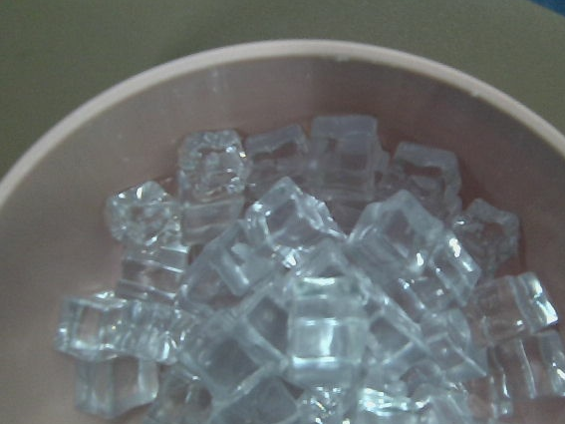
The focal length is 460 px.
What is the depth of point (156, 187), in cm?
16.2
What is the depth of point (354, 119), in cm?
15.4
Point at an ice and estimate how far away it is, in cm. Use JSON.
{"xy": [114, 386], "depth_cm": 17.1}
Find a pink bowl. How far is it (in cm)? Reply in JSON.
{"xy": [112, 145], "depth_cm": 12.8}
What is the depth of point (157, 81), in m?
0.107
